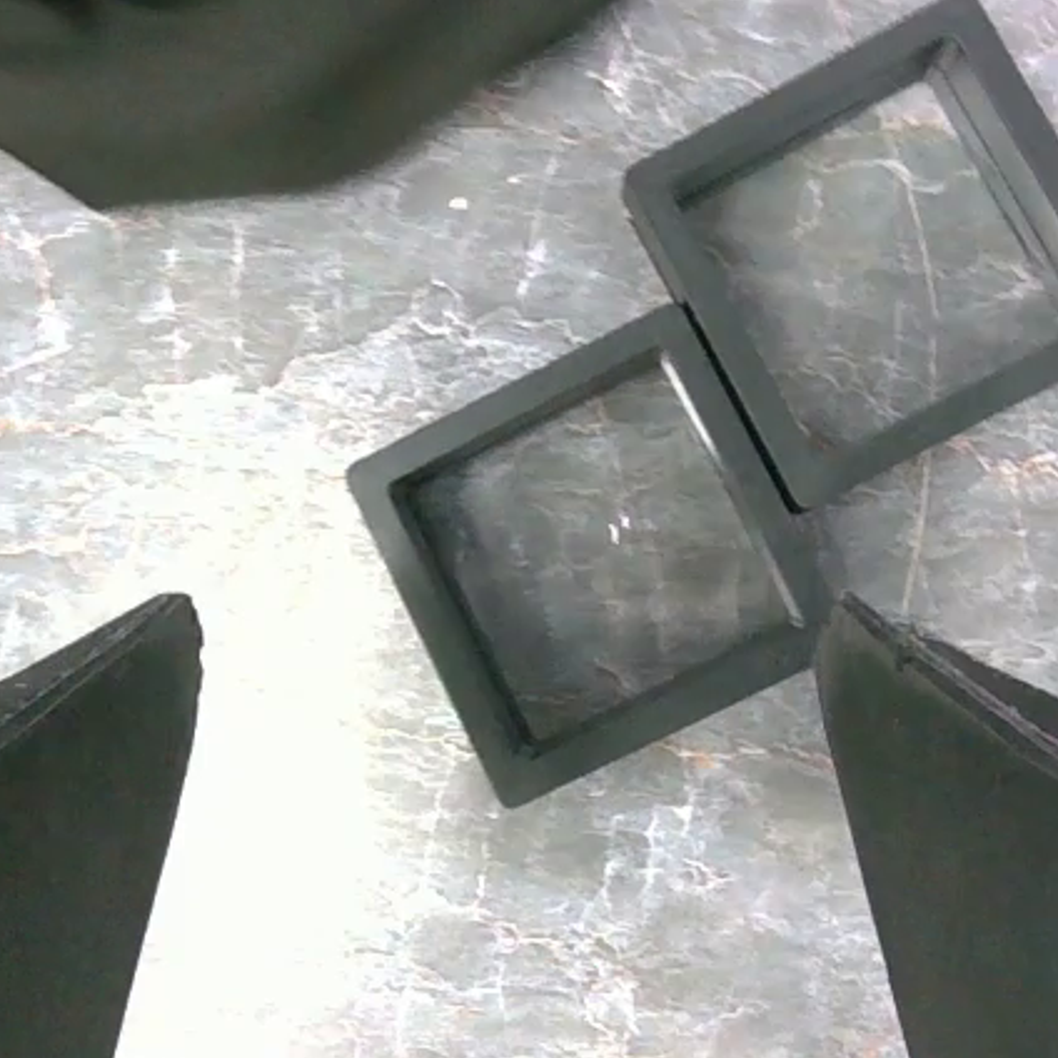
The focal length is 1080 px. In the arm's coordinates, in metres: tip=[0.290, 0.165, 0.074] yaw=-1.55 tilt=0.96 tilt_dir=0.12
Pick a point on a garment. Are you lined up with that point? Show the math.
Garment: pixel (195, 41)
Where the gripper would land if lowered vertically: (560, 597)
Error right in the picture ≈ -0.066 m
Error up in the picture ≈ 0.105 m
Picture right, in the arm's axes = (cos(yaw), sin(yaw)) = (cos(-1.55), sin(-1.55)) = (0.021, -1.000)
Picture up, in the arm's axes = (-sin(yaw), cos(yaw)) = (1.000, 0.021)
Move = error right × picture right + error up × picture up = -0.066 × (0.021, -1.000) + 0.105 × (1.000, 0.021) = (0.104, 0.068) m
New position = tip + move = (0.290, 0.165) + (0.104, 0.068) = (0.394, 0.233) m
Length of the move = √(0.104² + 0.068²) = 0.124 m
Lined up (within 0.02 m)? 0.124 ≥ 0.02, so no
